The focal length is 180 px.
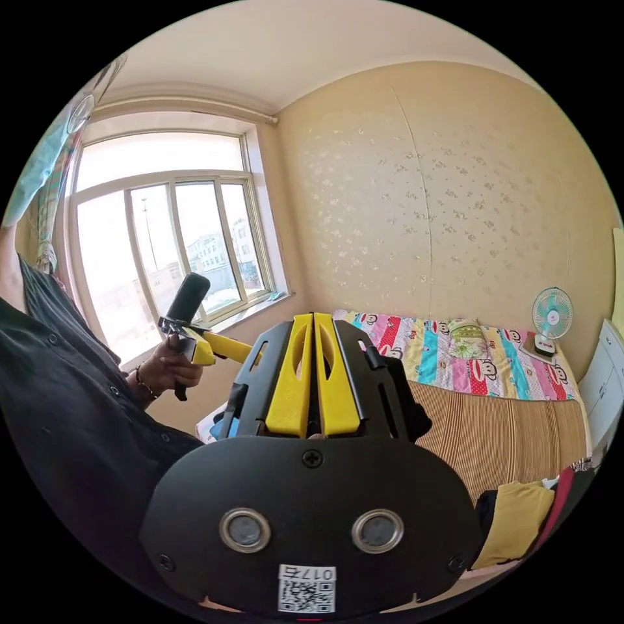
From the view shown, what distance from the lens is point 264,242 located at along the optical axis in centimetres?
217.2

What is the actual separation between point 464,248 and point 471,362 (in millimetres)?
1000

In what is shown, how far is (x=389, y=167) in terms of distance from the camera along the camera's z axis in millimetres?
1302

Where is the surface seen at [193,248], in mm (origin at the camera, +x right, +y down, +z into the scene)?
(-1219, -706, 1551)

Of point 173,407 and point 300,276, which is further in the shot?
point 300,276

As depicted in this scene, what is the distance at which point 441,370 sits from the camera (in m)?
1.116

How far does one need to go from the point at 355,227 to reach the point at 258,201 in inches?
49.60

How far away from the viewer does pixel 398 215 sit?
1490 millimetres

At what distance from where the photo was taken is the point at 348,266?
2071mm

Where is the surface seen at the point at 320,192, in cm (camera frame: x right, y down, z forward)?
(10.0, -146.5, 184.1)

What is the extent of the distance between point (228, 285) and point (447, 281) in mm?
2327

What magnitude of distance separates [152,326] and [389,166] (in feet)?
8.770

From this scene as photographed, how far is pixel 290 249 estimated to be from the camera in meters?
2.257

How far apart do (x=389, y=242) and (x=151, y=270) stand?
2332 millimetres

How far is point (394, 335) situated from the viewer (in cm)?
163.6

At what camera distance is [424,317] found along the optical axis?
1.738 meters

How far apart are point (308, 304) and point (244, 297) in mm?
923

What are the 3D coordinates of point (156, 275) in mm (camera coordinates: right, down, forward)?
(-1443, -385, 1287)

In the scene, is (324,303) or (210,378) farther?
(324,303)

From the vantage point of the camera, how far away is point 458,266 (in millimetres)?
1332
